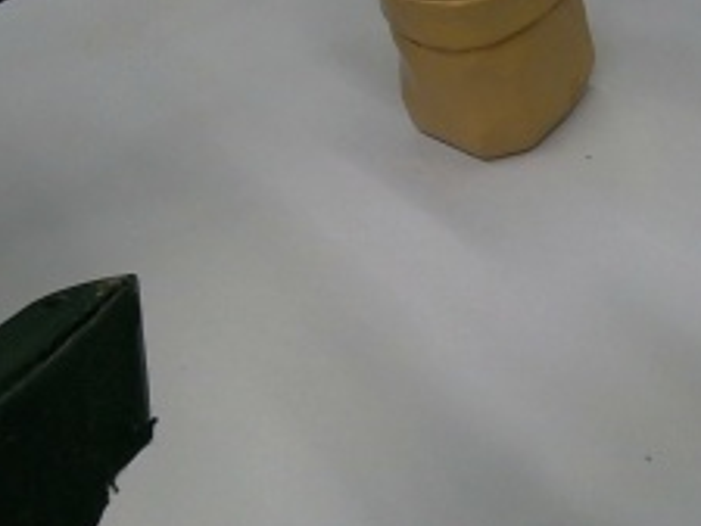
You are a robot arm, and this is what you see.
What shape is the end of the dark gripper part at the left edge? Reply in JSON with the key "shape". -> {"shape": "pointed"}
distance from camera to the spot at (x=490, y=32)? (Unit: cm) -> 23.4 centimetres
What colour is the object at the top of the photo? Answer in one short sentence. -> It is a yellowish tan colour.
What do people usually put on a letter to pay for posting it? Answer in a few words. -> A postage stamp
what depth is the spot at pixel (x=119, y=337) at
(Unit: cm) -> 8.3 centimetres
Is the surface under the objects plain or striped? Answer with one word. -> Plain
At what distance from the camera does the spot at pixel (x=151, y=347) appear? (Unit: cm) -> 27.3 centimetres
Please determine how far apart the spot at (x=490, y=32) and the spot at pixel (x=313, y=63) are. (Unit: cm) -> 14.9 centimetres
